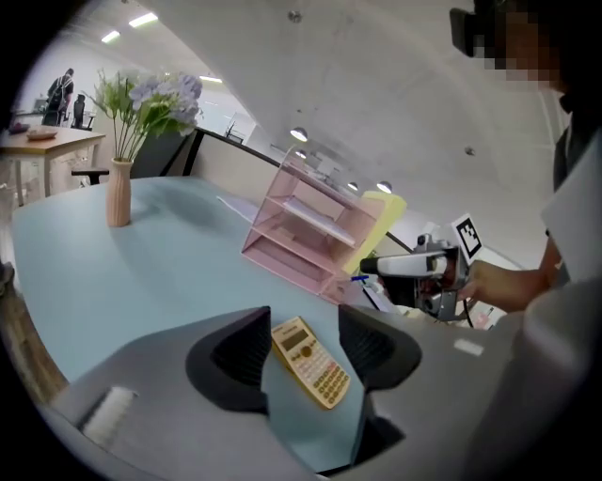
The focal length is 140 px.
Out of the point at x=199, y=141 and the point at x=209, y=311, which is closer in?
Answer:
point at x=209, y=311
The point at x=422, y=226 farther than the point at x=270, y=365 by, in cm? Roughly is fine.
Answer:
359
For my depth test, please say which of the point at x=190, y=211 and the point at x=282, y=352 is the farther object.
Answer:
point at x=190, y=211
